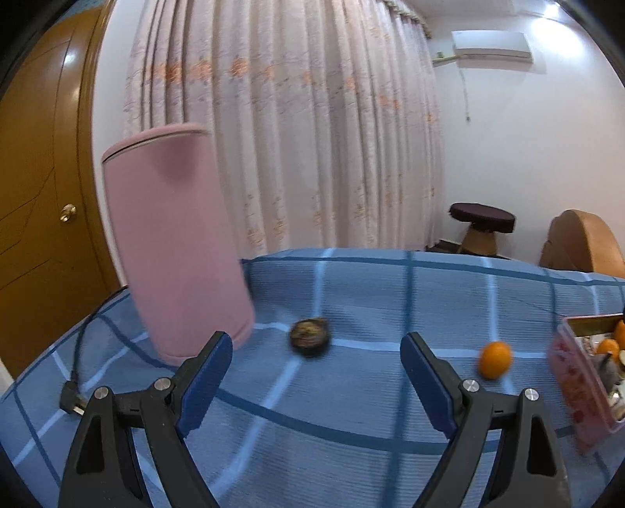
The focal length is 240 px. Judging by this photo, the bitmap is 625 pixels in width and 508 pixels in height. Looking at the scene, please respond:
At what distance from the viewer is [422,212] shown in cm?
197.2

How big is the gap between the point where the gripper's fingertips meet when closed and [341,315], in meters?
0.14

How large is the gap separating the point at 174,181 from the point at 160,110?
69.5 cm

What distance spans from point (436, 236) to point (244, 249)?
2064mm

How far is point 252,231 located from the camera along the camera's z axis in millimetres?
942

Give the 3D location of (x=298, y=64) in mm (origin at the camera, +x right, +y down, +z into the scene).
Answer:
(-78, -967, 827)

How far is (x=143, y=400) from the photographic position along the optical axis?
0.183 feet

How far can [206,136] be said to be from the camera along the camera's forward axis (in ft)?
0.59

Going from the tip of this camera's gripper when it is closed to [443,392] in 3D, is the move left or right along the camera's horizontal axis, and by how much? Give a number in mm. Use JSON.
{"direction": "right", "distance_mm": 45}

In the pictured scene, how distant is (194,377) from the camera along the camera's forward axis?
0.244 feet

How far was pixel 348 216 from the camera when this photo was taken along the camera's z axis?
131.7 centimetres

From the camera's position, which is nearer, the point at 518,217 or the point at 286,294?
the point at 286,294

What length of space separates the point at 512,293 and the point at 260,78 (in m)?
1.11

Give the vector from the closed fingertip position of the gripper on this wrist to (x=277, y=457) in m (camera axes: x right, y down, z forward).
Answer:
(-0.026, 0.098, 0.001)

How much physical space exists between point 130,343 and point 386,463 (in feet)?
1.02

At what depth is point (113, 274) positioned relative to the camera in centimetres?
68.7

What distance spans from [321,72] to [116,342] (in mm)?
1326

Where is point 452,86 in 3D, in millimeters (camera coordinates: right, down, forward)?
(1388, -1846, 1591)

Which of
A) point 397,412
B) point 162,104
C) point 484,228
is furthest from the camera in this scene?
point 484,228

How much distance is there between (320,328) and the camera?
0.23m

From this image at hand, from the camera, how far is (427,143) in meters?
1.74

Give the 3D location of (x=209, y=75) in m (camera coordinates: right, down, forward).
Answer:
(-0.387, -0.717, 0.608)

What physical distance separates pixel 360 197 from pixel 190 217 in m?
1.18

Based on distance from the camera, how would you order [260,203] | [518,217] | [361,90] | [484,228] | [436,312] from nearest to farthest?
[436,312] < [260,203] < [361,90] < [484,228] < [518,217]

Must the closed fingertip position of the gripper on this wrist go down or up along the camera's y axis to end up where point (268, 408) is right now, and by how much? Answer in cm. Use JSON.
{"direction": "down", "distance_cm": 8.0}

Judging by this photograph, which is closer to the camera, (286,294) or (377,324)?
(377,324)
